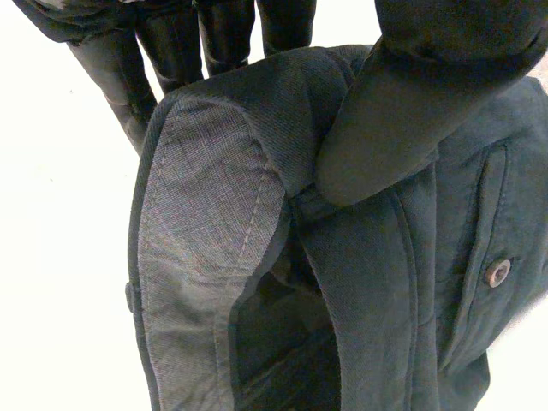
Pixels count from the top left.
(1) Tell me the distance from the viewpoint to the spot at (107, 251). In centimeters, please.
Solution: Around 63.3 cm
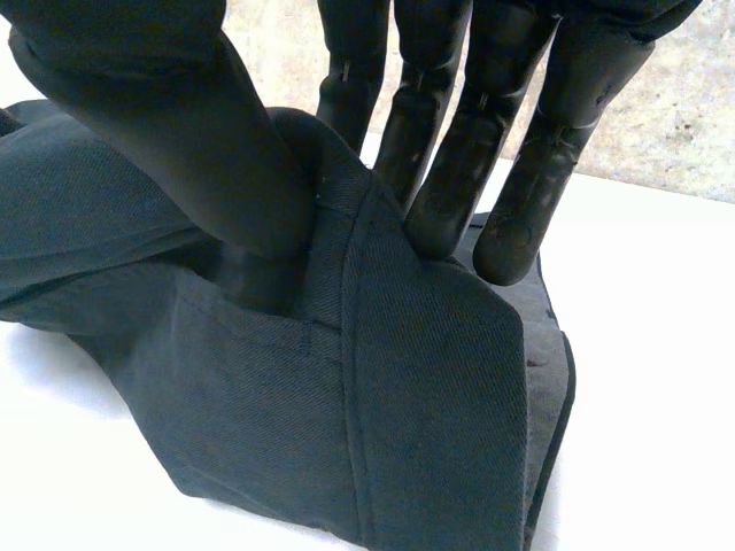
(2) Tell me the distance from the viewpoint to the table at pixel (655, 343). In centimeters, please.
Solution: Around 33.2 cm
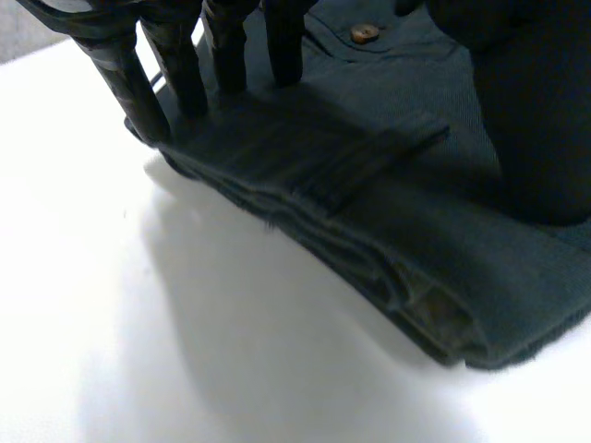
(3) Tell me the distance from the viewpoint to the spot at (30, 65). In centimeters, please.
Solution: Around 49.6 cm
